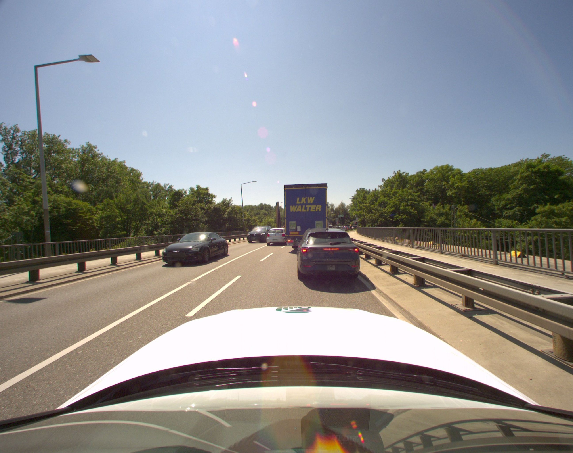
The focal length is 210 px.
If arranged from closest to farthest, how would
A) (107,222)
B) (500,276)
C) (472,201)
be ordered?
(500,276) < (107,222) < (472,201)

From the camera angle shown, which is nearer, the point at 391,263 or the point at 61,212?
the point at 391,263

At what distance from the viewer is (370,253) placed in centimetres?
723

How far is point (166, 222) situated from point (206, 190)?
25.9 feet

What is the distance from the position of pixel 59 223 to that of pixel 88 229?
3.69m

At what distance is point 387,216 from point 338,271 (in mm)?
41978

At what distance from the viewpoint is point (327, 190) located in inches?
498

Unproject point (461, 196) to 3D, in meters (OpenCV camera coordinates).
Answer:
(44.23, -7.30, 55.52)

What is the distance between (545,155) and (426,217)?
1677 inches

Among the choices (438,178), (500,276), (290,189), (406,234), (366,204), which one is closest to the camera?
(500,276)

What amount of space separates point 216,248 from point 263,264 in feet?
10.2

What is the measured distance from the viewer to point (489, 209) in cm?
5281

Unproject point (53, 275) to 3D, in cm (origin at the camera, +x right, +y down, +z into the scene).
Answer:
(-766, 161, 692)

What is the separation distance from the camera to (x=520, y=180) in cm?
4766

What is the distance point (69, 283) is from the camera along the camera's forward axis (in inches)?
245

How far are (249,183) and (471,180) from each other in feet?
197

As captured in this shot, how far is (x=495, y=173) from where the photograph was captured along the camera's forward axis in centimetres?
5361

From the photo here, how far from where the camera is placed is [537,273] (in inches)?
186

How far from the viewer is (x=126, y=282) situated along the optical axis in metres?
6.28

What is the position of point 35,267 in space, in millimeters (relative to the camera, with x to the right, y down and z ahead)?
(-7092, 1157, 5950)

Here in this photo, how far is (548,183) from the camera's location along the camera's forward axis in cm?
4549

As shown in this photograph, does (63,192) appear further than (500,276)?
Yes

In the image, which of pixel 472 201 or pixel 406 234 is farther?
pixel 472 201
